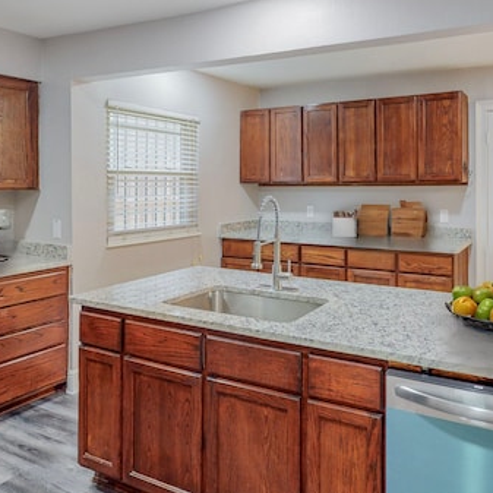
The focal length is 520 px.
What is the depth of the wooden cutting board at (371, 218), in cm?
502.7
